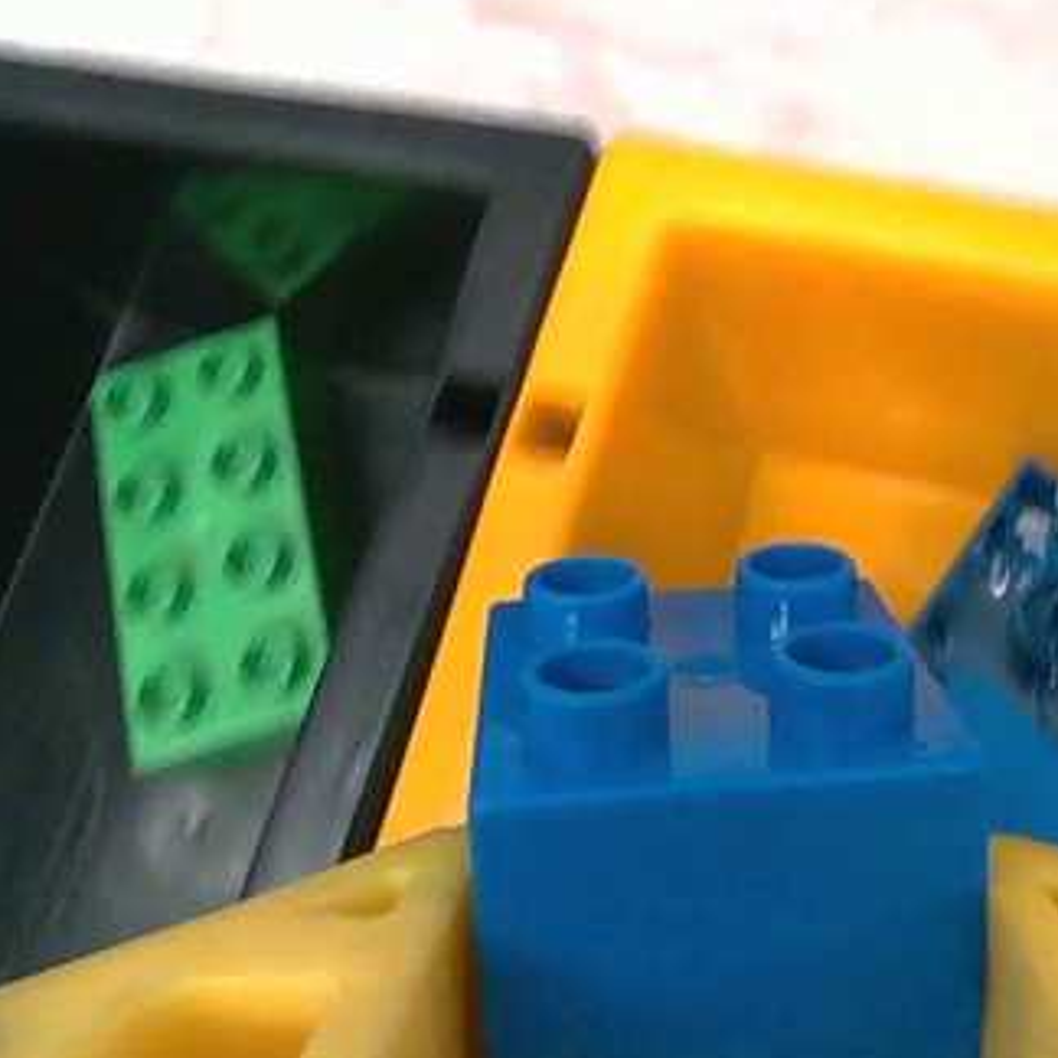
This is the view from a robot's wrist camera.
Is the small green plastic brick located at (207, 524) less than 1.4 centimetres wide from edge to edge? Return a boolean.
false

Horizontally, relative to the small blue studded plastic brick located at (729, 817), is the small green plastic brick located at (207, 524) left or right in the picture?
left

The small blue studded plastic brick located at (729, 817) is staying where it is; to get the small green plastic brick located at (207, 524) there, must it go farther from the camera or closer to it?
closer

